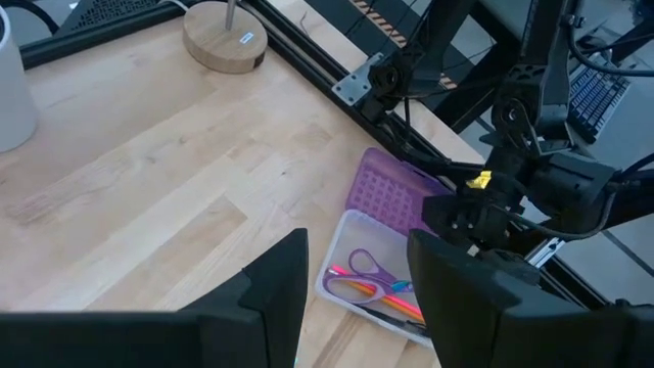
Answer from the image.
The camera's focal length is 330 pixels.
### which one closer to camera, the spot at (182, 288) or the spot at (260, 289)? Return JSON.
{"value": "spot at (260, 289)"}

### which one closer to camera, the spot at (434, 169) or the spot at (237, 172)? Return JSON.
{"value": "spot at (237, 172)"}

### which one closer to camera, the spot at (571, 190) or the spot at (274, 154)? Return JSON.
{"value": "spot at (571, 190)"}

